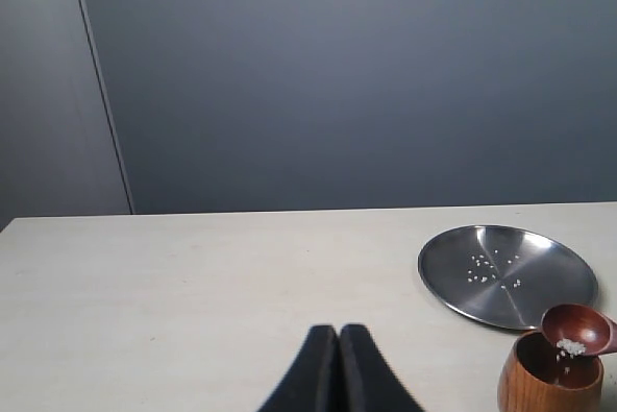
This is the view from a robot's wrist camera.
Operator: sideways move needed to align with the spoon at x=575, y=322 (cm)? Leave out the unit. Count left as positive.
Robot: -19.9
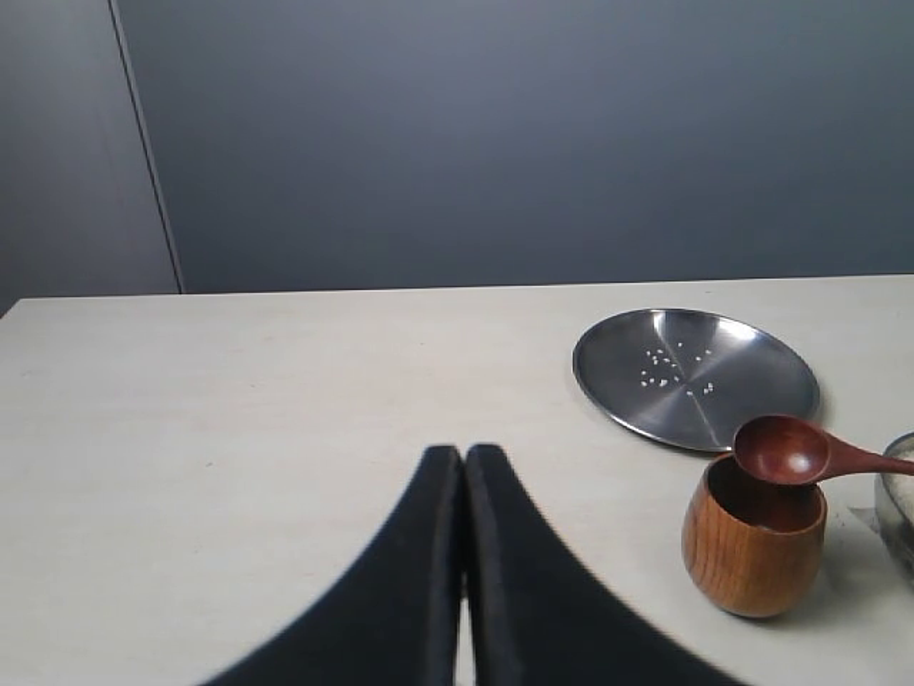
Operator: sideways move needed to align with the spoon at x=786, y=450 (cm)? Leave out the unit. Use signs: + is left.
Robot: -19.6
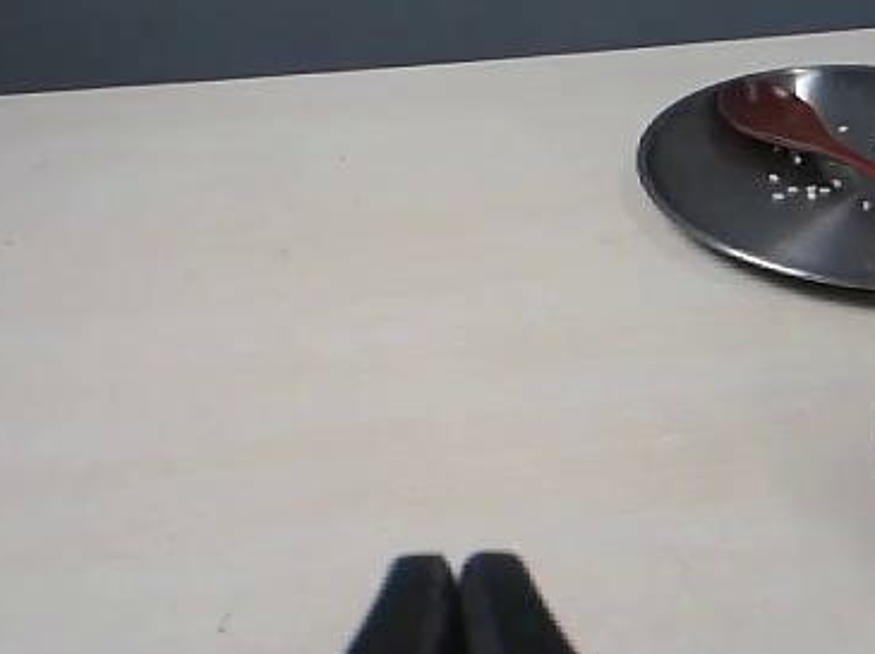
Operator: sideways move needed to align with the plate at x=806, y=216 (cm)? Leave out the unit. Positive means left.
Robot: -15.6
